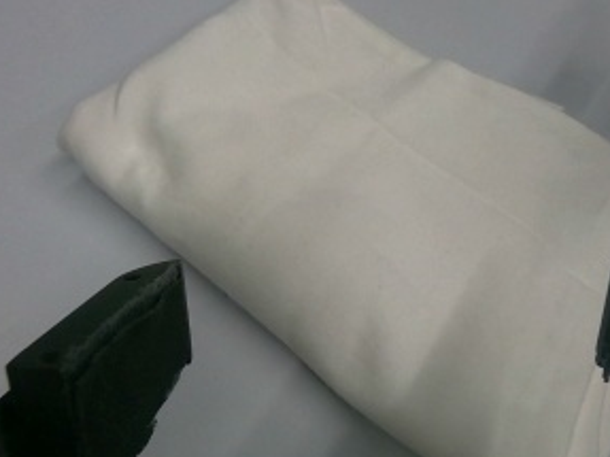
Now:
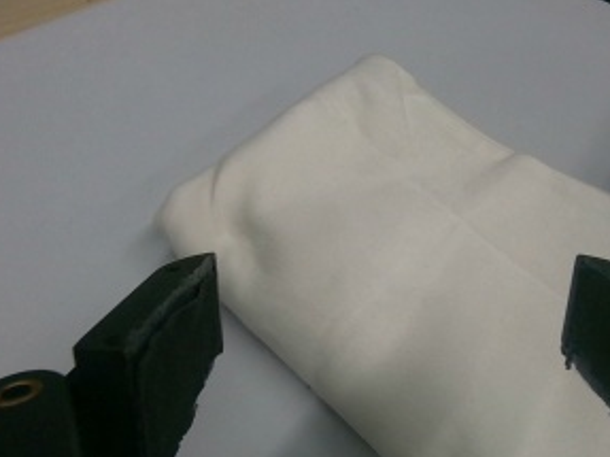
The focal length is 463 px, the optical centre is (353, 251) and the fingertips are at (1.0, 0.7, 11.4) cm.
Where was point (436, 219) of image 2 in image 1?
[355, 126]
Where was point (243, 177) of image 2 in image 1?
[149, 89]
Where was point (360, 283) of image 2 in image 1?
[270, 185]
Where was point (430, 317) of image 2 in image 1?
[344, 215]
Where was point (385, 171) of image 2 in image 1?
[303, 82]
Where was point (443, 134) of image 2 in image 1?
[362, 45]
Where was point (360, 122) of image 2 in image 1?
[275, 34]
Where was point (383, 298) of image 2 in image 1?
[294, 198]
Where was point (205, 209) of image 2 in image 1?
[109, 122]
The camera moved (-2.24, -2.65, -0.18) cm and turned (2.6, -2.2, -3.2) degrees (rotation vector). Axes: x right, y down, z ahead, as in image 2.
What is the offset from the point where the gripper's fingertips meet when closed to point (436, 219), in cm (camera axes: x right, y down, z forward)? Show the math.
Match in image 1: (355, 126)
Lens distortion: small
With the camera's turn undone = (355, 126) rotated by (-2.6, 2.2, 3.2) degrees = (379, 149)
Shift in y = 149 − 219 = -70 px
Pixels from centre = 149 − 251 = -102 px
Depth = (focal length × move down − pixels from centre × move ahead) ÷ shift = (463 × (-2.65) − (-102) × (-0.18)) ÷ (-70) = (-1226.95 − 18.36) ÷ (-70) = -1245.31 ÷ (-70) = 17.8 cm
Right of the camera = (x − centre x) × depth ÷ focal length = (436 − 353) × 17.8 ÷ 463 = 3.2 cm
Down from the camera = (y − centre y) × depth ÷ focal length = (219 − 251) × 17.8 ÷ 463 = -1.2 cm
Offset = (right, down, depth) − fingertips = (3.2, -1.2, 17.8) − (1.0, 0.7, 11.4) = (2.2, -1.9, 6.4) cm
Is that point where the fingertips would close? no
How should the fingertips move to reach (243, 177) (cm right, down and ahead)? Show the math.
Match in image 1: (149, 89)
Lens distortion: small
With the camera's turn undone = (149, 89) rotated by (-2.6, 2.2, 3.2) degrees = (181, 104)
Shift in y = 104 − 177 = -73 px
Pixels from centre = 104 − 251 = -147 px
Depth = (focal length × move down − pixels from centre × move ahead) ÷ shift = (463 × (-2.65) − (-147) × (-0.18)) ÷ (-73) = (-1226.95 − 26.46) ÷ (-73) = -1253.41 ÷ (-73) = 17.2 cm
Right of the camera = (x − centre x) × depth ÷ focal length = (243 − 353) × 17.2 ÷ 463 = -4.1 cm
Down from the camera = (y − centre y) × depth ÷ focal length = (177 − 251) × 17.2 ÷ 463 = -2.7 cm
Offset = (right, down, depth) − fingertips = (-4.1, -2.7, 17.2) − (1.0, 0.7, 11.4) = (-5.1, -3.4, 5.8) cm
Is that point where the fingertips would close? no
